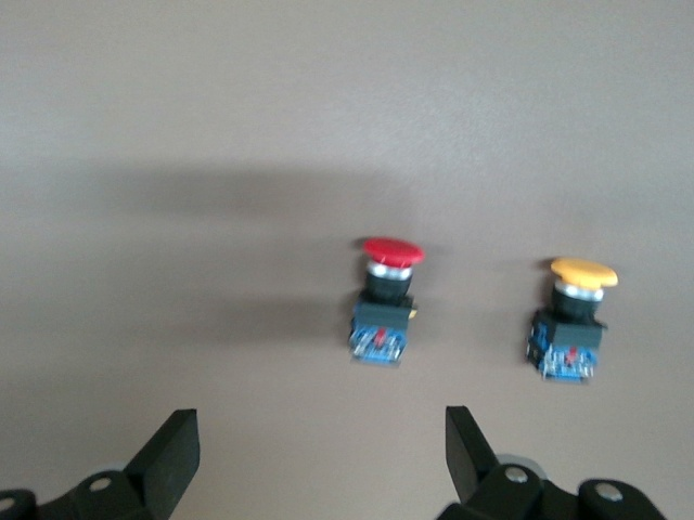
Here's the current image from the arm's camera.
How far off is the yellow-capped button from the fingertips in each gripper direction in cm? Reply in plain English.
I can touch the yellow-capped button with my fingertips by moving 16.0 cm right, 4.0 cm up and 9.7 cm forward.

